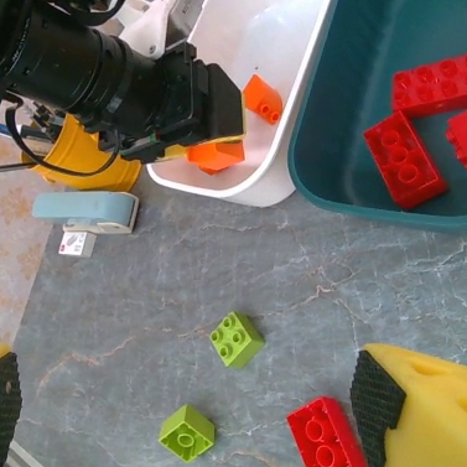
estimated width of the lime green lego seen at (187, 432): 3.8 cm
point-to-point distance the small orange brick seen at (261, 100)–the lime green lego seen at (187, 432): 28.9 cm
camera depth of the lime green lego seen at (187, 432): 37.8 cm
